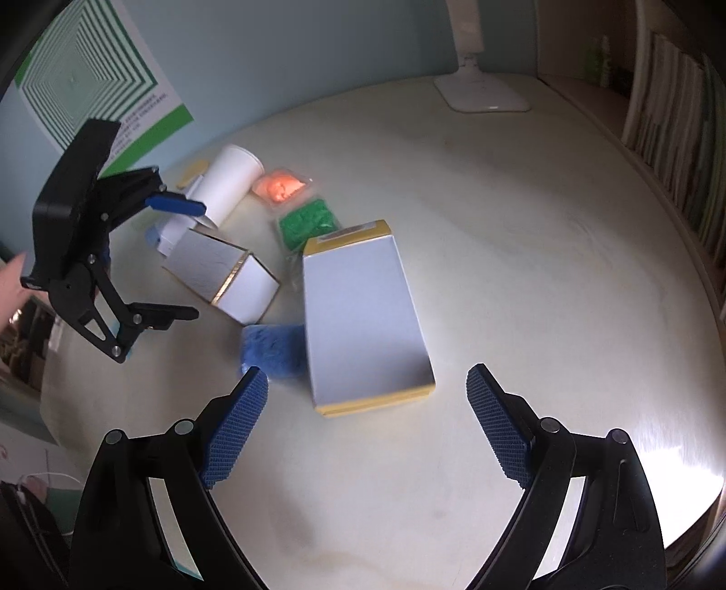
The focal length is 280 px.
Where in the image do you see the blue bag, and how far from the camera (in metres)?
[272,349], 0.171 metres

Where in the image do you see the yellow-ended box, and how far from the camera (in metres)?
(363, 317), 0.145 metres

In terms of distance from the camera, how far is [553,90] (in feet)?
0.927

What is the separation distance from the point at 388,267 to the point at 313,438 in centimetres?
11.5

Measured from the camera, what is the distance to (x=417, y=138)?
0.892ft

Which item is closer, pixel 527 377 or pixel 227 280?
pixel 527 377

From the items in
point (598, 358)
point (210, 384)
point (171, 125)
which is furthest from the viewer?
point (171, 125)

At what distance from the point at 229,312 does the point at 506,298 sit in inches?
7.42

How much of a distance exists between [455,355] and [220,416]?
0.437ft

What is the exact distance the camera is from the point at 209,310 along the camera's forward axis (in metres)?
0.233

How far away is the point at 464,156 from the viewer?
241mm

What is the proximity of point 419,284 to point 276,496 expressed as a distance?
176mm

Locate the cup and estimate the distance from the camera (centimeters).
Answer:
(229, 185), 26.2 centimeters

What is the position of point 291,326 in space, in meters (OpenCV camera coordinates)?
(-0.049, 0.020, 0.182)

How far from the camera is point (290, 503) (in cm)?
14.0

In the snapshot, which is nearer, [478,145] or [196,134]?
[478,145]

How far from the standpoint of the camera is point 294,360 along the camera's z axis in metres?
0.168

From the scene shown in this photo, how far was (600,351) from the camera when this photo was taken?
0.132 meters

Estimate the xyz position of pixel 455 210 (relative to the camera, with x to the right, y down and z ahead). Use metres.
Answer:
(0.074, -0.069, 0.212)

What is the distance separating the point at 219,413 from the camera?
0.250 feet

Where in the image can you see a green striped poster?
[90, 77]
